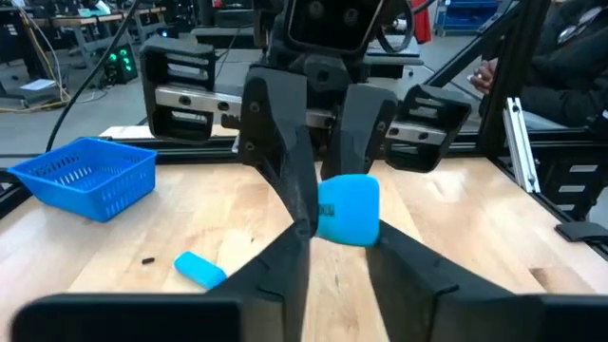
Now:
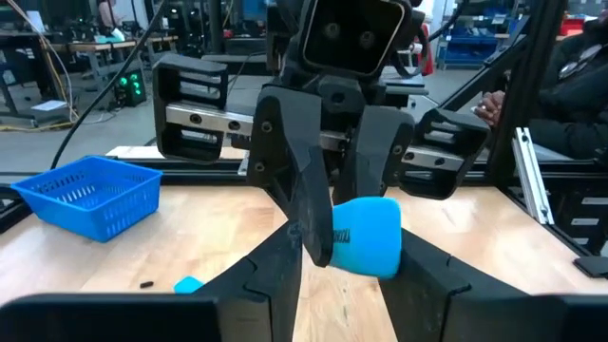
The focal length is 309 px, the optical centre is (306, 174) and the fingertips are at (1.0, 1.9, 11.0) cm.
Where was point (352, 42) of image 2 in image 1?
[337, 20]
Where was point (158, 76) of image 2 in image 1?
[145, 59]
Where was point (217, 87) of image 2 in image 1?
[204, 69]
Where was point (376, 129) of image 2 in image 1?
[360, 107]
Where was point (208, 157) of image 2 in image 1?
[199, 137]
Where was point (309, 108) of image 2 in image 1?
[295, 88]
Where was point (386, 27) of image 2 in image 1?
[369, 3]
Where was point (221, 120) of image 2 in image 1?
[211, 101]
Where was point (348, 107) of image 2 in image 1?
[333, 86]
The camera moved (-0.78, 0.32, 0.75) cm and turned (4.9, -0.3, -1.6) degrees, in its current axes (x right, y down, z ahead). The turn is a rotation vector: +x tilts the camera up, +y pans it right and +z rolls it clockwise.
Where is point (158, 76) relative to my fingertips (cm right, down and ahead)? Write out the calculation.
Match in image 1: (145, 59)
Lens distortion: small
Corrected for the turn = (145, 59) rotated by (-4.9, 0.3, 1.6) degrees = (154, 84)
Parallax in y = 84 − 76 = 8 px, too small to triangulate
Estimated depth ≈ 14.8 cm
Right of the camera = (x − centre x) × depth ÷ focal length = (158 − 306) × 14.8 ÷ 309 = -7.1 cm
Down from the camera = (y − centre y) × depth ÷ focal length = (76 − 174) × 14.8 ÷ 309 = -4.7 cm
Offset = (right, down, depth) − fingertips = (-7.1, -4.7, 14.8) − (1.0, 1.9, 11.0) = (-8.1, -6.6, 3.8) cm
If I closed now, would that point be between the fingertips? no
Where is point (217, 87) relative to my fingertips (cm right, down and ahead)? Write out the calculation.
Match in image 1: (204, 69)
Lens distortion: small
Corrected for the turn = (204, 69) rotated by (-4.9, 0.3, 1.6) degrees = (211, 95)
Parallax in y = 95 − 87 = 8 px, too small to triangulate
Estimated depth ≈ 15.5 cm
Right of the camera = (x − centre x) × depth ÷ focal length = (217 − 306) × 15.5 ÷ 309 = -4.5 cm
Down from the camera = (y − centre y) × depth ÷ focal length = (87 − 174) × 15.5 ÷ 309 = -4.4 cm
Offset = (right, down, depth) − fingertips = (-4.5, -4.4, 15.5) − (1.0, 1.9, 11.0) = (-5.5, -6.3, 4.5) cm
If I closed now, would that point be between the fingertips? no
